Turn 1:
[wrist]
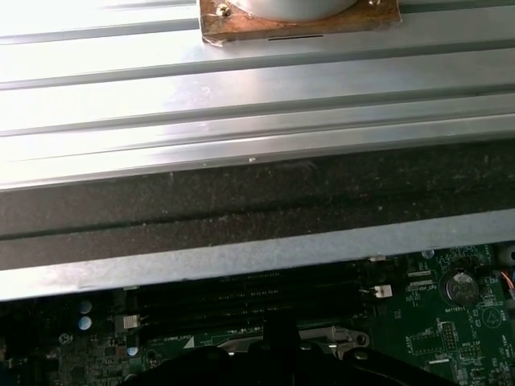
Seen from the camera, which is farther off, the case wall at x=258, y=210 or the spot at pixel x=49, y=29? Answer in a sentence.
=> Checking the case wall at x=258, y=210 against the spot at pixel x=49, y=29, the farther from the camera turns out to be the spot at pixel x=49, y=29.
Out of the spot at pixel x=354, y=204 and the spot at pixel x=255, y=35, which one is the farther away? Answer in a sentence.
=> Comparing the spot at pixel x=255, y=35 and the spot at pixel x=354, y=204, the more distant object is the spot at pixel x=255, y=35.
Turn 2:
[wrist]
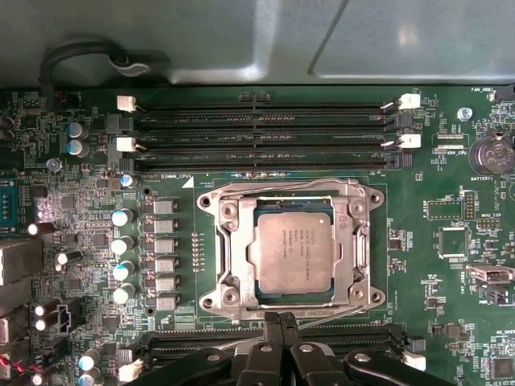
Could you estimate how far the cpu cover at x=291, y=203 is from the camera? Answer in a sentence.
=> Along the camera's viewing axis, the cpu cover at x=291, y=203 is 17 centimetres out.
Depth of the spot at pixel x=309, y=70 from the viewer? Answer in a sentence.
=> The camera is separated from the spot at pixel x=309, y=70 by 16 centimetres.
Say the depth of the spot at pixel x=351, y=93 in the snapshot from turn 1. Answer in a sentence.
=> The camera is separated from the spot at pixel x=351, y=93 in the snapshot from turn 1 by 25 centimetres.
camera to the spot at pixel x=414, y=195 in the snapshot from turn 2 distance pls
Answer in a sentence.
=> Looking through the camera, the spot at pixel x=414, y=195 in the snapshot from turn 2 is about 18 centimetres away.
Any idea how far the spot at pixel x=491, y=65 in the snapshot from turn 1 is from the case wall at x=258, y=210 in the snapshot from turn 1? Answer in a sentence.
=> distance from the spot at pixel x=491, y=65 in the snapshot from turn 1 to the case wall at x=258, y=210 in the snapshot from turn 1 is roughly 29 centimetres
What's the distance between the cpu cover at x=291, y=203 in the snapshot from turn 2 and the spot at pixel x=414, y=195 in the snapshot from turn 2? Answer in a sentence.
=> Taking depth into account, the cpu cover at x=291, y=203 in the snapshot from turn 2 and the spot at pixel x=414, y=195 in the snapshot from turn 2 are 7 centimetres apart.
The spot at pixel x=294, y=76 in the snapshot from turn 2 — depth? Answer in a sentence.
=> The range from the camera to the spot at pixel x=294, y=76 in the snapshot from turn 2 is 17 centimetres.
